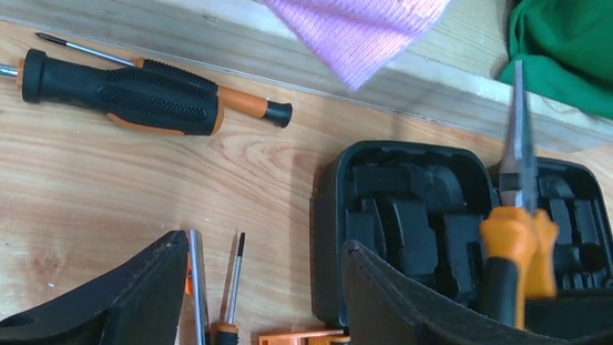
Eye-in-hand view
- To slide the black-handled screwdriver at (x=141, y=100) toward the orange-handled screwdriver at (x=276, y=112), which way should I push it, left or right, from the camera's view?
- Right
- Cutting a strip off one side of this photo to lose the orange-handled screwdriver at (x=276, y=112) but keep the black-handled screwdriver at (x=141, y=100), which side should I cut, right or left?
- Right
